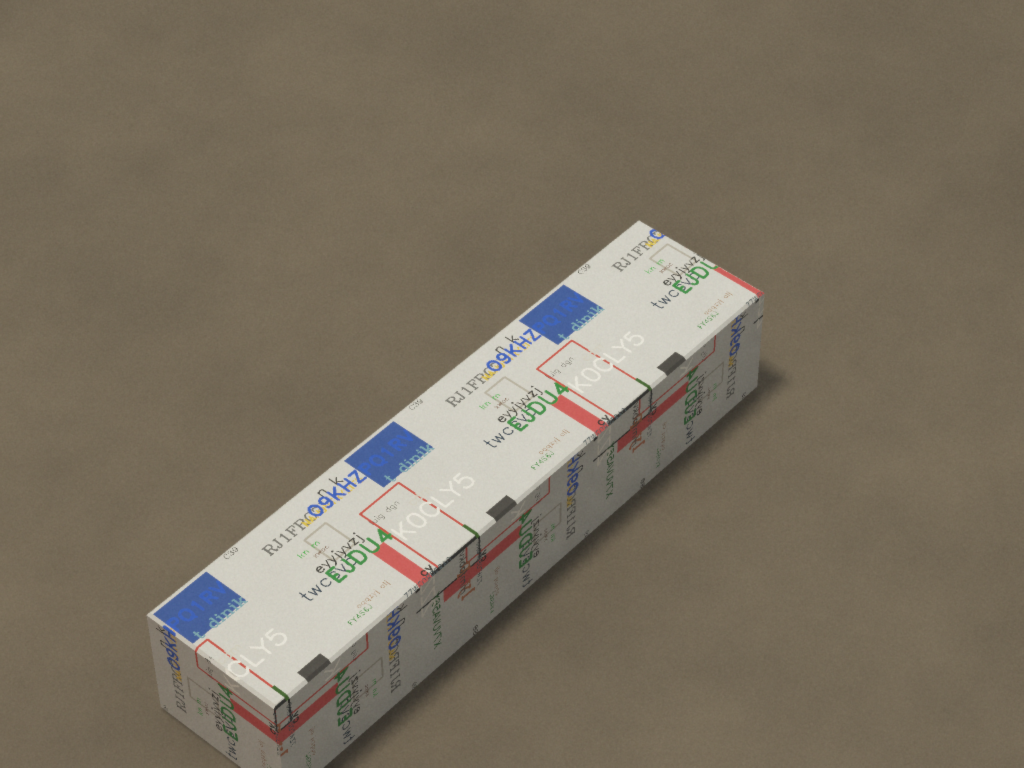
Input: How far is point column 385, row 449 from where the picture was taken (millimeters)?
Output: about 725mm
Input: Along the viewing direction, how far away is the box at column 455, row 505 (millimeters)?
Output: about 711mm
Input: Distance of point column 422, row 535 from the lens (millimeters)?
Output: about 704mm
